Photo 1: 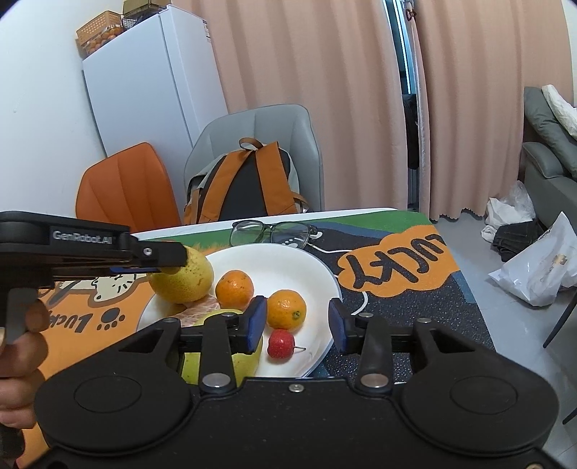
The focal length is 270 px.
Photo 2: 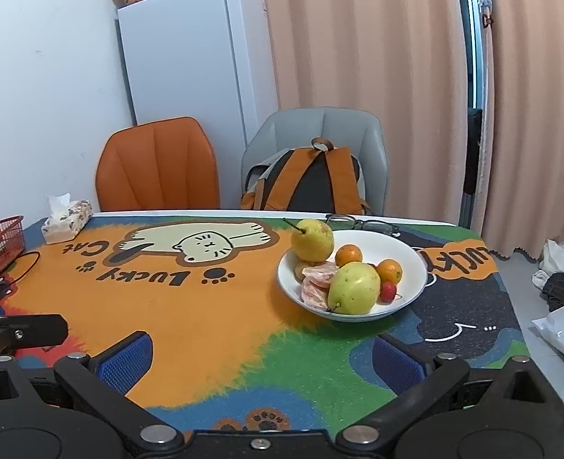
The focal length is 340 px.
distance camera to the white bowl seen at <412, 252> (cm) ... 48.0
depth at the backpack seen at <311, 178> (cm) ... 94.2
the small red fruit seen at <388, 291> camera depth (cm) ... 42.9
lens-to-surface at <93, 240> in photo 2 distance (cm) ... 70.4
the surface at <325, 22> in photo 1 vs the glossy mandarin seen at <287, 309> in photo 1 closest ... glossy mandarin seen at <287, 309> in photo 1
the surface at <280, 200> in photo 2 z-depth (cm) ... 93.2
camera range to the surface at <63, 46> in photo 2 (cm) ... 92.5
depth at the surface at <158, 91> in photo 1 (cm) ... 87.5
